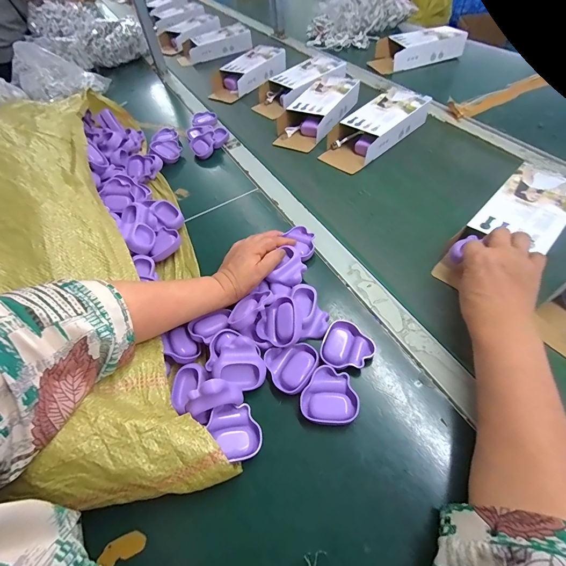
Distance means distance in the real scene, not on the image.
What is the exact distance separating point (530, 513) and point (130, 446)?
32.6 centimetres

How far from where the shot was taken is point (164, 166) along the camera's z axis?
0.667 m

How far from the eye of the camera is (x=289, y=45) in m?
0.998

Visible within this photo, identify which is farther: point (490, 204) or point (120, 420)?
point (490, 204)

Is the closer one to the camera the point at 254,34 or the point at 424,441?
the point at 424,441

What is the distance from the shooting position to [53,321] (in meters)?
0.268

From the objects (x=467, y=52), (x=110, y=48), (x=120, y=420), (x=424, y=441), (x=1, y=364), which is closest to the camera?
(x=1, y=364)

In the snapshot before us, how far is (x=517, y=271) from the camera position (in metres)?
0.325

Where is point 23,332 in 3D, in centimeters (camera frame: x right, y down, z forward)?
(-21.0, 4.0, 25.3)

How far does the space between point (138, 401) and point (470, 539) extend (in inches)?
12.63

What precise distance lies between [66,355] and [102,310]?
0.048m

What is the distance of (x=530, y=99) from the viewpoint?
0.670m

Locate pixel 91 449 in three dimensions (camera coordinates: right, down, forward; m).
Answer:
(-0.169, 0.147, 0.275)

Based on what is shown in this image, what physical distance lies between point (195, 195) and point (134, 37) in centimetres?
79.9

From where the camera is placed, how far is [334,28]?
0.960m

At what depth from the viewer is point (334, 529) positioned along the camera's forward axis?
11.61 inches

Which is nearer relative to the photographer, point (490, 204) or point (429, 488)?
point (429, 488)

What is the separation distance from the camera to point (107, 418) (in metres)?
0.289

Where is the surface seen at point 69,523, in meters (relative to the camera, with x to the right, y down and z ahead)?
(-0.182, 0.205, 0.266)

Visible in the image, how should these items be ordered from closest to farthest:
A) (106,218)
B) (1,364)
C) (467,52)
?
(1,364) → (106,218) → (467,52)

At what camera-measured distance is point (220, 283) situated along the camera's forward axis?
0.420 meters

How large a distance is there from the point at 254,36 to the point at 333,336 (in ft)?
3.913

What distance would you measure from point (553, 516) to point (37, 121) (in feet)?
2.604
